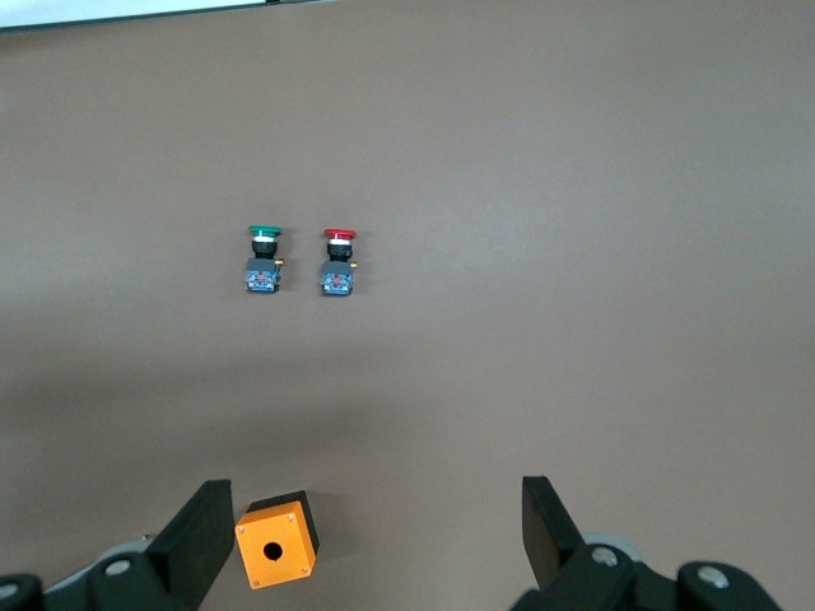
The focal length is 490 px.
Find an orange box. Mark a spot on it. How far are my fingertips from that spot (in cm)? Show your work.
Where the fingertips would meet: pixel (378, 486), depth ≈ 16.4 cm
Orange box: pixel (276, 540), depth ≈ 56.5 cm
Forward = object depth - fingertip depth = 56.5 - 16.4 = 40.1 cm
Right of the fingertips ≈ -14.3 cm
Down from the fingertips ≈ 20.9 cm
Distance = √(forward² + right² + down²) = √(40.1² + (-14.3)² + 20.9²) = 47.4 cm
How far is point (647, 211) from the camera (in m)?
0.61
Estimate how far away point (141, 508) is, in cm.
62.3
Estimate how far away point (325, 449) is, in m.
0.62
